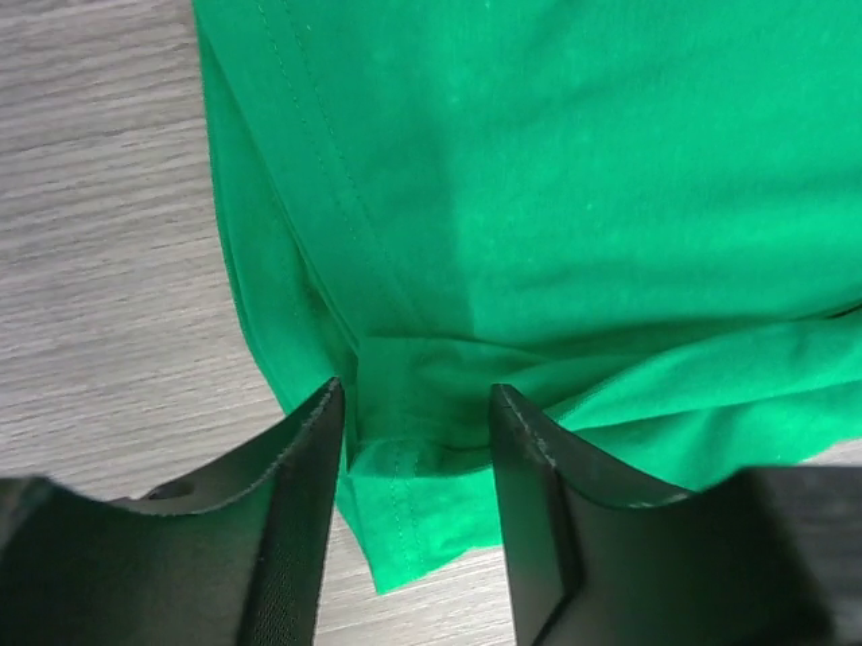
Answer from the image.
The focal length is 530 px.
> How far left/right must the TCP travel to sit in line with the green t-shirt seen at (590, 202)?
5.2 centimeters to the right
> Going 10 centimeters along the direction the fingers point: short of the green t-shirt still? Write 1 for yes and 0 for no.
0
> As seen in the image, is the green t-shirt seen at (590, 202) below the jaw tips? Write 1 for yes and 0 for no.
0
